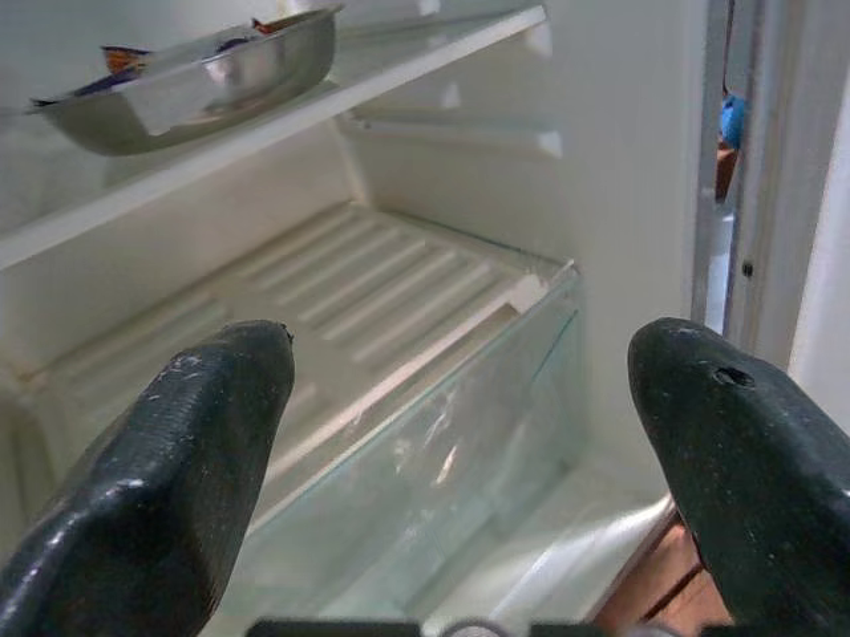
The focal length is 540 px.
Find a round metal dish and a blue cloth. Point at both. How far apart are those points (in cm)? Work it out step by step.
Round metal dish: at (263, 72), depth ~ 24.3 cm
Blue cloth: at (731, 126), depth ~ 28.9 cm
Difference across the image ~ 23.6 cm
Depth difference = 28.9 - 24.3 = 4.6 cm
Total distance = sqrt(difference across the image**2 + depth difference**2) = sqrt(23.6**2 + 4.6**2) = 24.0 cm
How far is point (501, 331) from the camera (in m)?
0.378
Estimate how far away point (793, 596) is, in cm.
6.3
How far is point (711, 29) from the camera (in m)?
0.266
